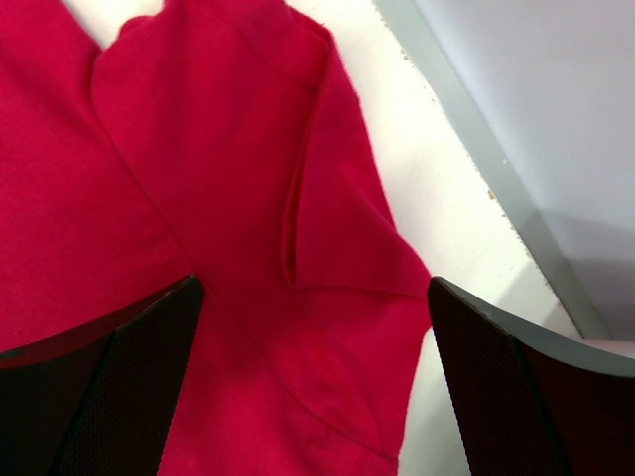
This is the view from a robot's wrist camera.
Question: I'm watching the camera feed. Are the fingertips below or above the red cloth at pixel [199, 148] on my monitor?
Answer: below

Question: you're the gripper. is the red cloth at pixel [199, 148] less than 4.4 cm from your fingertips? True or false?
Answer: false

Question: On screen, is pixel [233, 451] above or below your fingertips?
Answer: below

